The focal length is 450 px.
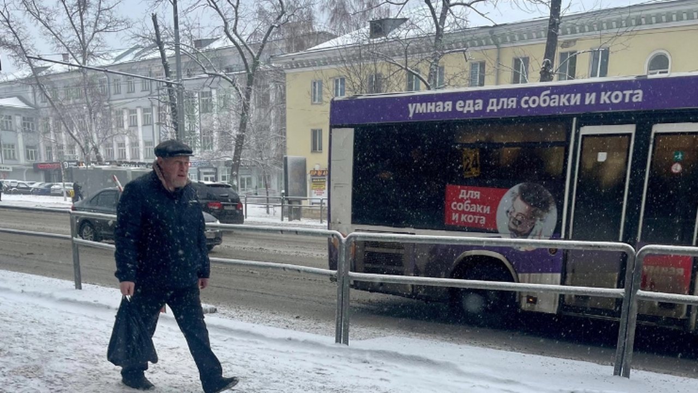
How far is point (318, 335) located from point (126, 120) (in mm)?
55776

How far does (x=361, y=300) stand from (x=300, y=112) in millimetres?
27426

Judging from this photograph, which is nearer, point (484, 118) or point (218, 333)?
point (218, 333)

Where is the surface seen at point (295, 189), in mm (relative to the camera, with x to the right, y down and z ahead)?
(-2623, -336, 22109)

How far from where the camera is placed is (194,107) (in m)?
37.5

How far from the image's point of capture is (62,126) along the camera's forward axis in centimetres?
4731

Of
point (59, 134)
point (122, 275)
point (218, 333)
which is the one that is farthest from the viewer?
point (59, 134)

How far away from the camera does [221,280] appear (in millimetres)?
7977

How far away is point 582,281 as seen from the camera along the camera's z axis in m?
5.07

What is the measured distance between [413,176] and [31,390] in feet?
14.9

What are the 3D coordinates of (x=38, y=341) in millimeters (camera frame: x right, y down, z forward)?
(-2783, 1305, 4023)

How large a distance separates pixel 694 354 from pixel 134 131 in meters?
56.2

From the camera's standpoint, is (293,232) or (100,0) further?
(100,0)

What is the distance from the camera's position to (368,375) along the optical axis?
3.62m

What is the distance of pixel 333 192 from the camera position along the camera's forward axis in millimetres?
6547

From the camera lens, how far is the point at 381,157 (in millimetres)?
6246

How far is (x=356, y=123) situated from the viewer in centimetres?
641

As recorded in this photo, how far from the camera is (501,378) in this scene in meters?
3.57

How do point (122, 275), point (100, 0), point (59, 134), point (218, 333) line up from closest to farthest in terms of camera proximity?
point (122, 275)
point (218, 333)
point (100, 0)
point (59, 134)

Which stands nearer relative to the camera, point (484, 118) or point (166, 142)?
point (166, 142)

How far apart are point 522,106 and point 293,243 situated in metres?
8.39

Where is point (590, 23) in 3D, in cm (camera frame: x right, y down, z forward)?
(1182, -846, 2191)

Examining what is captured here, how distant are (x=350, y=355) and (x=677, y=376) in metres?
2.92
